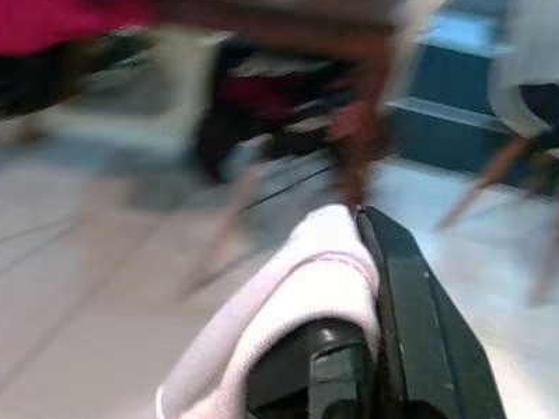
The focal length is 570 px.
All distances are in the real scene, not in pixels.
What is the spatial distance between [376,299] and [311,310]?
0.43 inches

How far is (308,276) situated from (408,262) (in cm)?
1.6

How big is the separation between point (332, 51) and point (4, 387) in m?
0.819

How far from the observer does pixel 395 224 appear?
0.326ft

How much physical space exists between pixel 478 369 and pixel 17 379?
3.762 ft

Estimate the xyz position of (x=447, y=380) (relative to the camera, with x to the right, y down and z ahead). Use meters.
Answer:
(0.020, 0.020, 0.070)

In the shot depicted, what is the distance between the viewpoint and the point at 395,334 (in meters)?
0.073

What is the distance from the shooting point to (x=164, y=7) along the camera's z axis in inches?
35.32

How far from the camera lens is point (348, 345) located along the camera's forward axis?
0.237ft

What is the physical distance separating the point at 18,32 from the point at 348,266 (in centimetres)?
97.2

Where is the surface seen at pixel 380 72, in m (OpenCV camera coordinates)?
(0.165, -0.226, 0.912)

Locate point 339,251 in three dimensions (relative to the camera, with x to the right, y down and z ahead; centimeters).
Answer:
(0.9, 0.6, 8.6)

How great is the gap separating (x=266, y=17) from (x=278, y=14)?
0.019 m

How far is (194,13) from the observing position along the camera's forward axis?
0.900 metres

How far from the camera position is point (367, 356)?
0.072m

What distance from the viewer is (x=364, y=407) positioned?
69 millimetres

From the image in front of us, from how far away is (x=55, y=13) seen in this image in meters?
0.877

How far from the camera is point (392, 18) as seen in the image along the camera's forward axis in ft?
2.917
